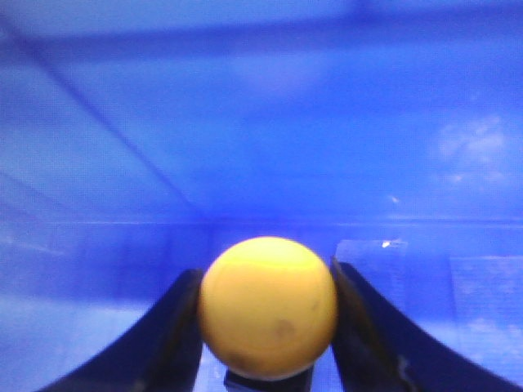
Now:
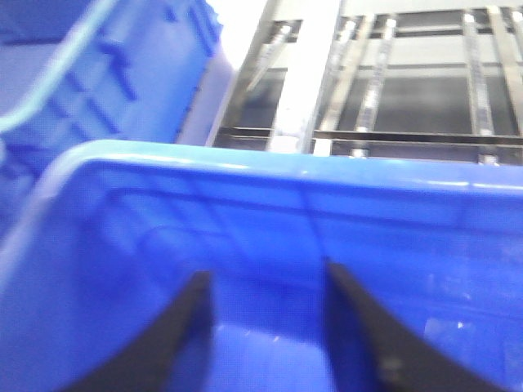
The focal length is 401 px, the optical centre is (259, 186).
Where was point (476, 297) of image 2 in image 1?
[413, 195]
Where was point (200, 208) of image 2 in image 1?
out of view
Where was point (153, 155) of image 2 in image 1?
out of view
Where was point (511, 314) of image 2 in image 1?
[462, 214]
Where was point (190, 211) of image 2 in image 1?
out of view
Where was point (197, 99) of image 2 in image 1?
out of view
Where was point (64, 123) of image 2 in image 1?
out of view
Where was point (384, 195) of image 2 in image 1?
out of view
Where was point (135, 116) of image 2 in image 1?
out of view
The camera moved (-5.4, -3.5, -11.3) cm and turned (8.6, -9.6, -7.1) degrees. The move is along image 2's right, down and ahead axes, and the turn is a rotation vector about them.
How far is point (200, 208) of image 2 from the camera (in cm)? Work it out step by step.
Same point in image 1: out of view, so can't triangulate
Depth by eye ≈ 24.9 cm
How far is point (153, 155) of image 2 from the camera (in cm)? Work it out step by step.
Same point in image 1: out of view, so can't triangulate
Depth by eye ≈ 22.0 cm
